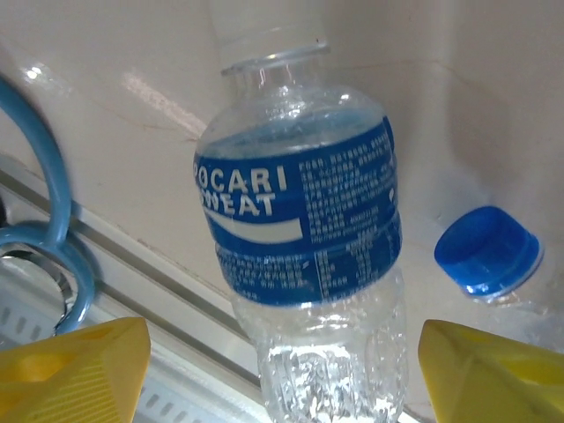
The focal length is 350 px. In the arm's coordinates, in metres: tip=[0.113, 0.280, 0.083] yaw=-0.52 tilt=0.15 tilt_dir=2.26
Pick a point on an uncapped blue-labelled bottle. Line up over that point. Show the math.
Uncapped blue-labelled bottle: at (300, 238)
Where the gripper would land: (289, 313)
Error right in the picture ≈ 0.003 m
Error up in the picture ≈ 0.027 m
Picture right, in the arm's axes = (cos(yaw), sin(yaw)) = (cos(-0.52), sin(-0.52)) = (0.868, -0.497)
Picture up, in the arm's axes = (-sin(yaw), cos(yaw)) = (0.497, 0.868)
Move = error right × picture right + error up × picture up = 0.003 × (0.868, -0.497) + 0.027 × (0.497, 0.868) = (0.016, 0.022) m
New position = tip + move = (0.113, 0.280) + (0.016, 0.022) = (0.129, 0.302) m
Length of the move = √(0.016² + 0.022²) = 0.027 m
Lined up already (within 0.02 m)? 0.027 ≥ 0.02, so no
